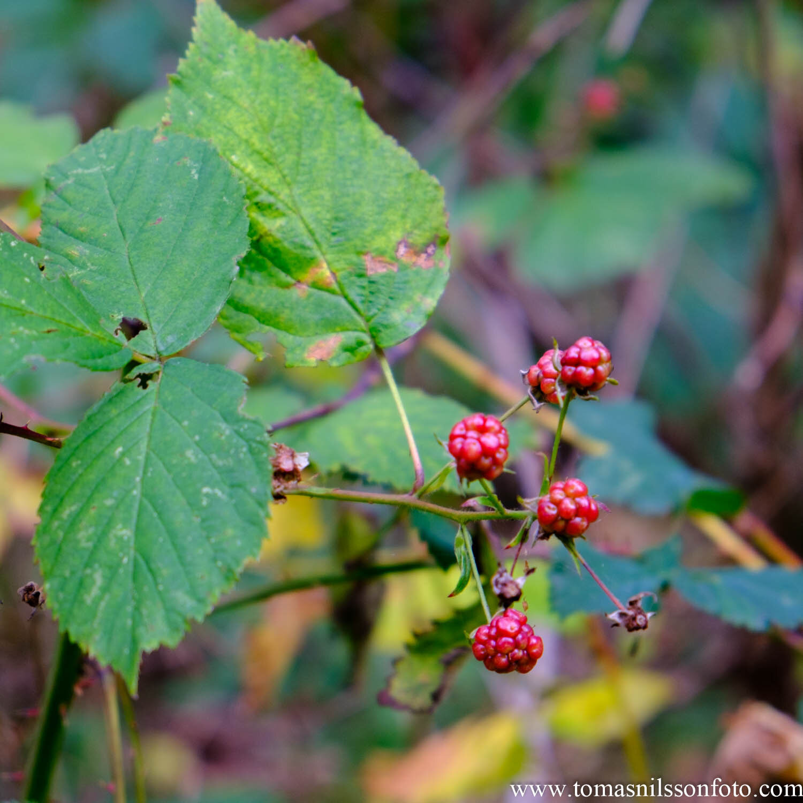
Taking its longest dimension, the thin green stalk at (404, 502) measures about 4.3 cm.
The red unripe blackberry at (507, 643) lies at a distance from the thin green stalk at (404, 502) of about 3.2 cm.
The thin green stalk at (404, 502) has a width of 0.2 cm.
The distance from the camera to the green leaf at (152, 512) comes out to 18.9 cm.
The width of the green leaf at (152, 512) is 3.9 cm.
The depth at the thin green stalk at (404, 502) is 19.9 cm.
